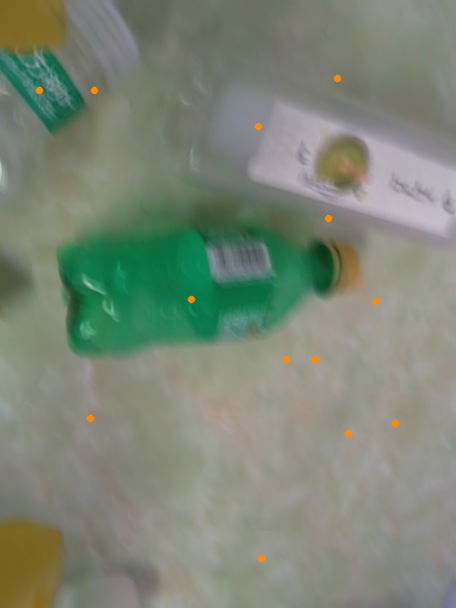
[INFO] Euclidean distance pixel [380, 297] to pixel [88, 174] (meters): 0.220
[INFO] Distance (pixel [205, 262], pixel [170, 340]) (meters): 0.044
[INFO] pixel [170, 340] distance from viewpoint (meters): 0.236
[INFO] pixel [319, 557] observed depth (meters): 0.507
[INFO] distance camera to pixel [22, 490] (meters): 0.323
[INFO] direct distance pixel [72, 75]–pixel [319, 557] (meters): 0.508
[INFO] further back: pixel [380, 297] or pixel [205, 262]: pixel [380, 297]
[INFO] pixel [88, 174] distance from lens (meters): 0.232
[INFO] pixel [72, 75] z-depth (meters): 0.172
